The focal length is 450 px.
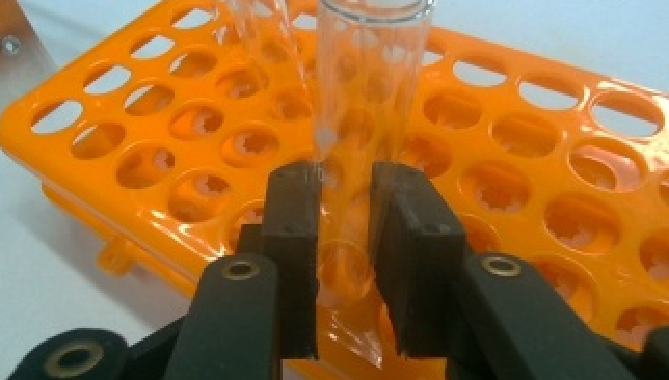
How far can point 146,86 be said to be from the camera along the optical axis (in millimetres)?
157

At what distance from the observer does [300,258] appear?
0.252 ft

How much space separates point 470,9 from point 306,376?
23.1cm

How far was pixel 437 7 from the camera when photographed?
0.27 meters

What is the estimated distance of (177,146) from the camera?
136mm

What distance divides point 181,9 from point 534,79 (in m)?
0.14

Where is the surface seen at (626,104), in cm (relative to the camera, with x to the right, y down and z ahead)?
(8.9, -2.6, 14.3)

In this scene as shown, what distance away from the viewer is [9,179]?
7.71 inches

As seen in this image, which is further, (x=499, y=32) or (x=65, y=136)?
(x=499, y=32)

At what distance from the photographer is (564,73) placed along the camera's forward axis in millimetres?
151

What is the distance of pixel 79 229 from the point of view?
17.8 centimetres

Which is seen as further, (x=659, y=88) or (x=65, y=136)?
(x=659, y=88)

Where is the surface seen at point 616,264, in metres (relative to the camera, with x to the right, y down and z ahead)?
(0.065, 0.018, 0.108)

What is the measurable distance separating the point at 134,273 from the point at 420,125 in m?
0.12

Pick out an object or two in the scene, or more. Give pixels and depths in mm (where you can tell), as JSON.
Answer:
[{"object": "glass tubes", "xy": [366, 92]}, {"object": "orange rack", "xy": [539, 154], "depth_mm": 134}]

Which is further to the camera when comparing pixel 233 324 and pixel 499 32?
pixel 499 32

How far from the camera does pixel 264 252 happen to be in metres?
0.08

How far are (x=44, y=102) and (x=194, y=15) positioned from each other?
7.2cm
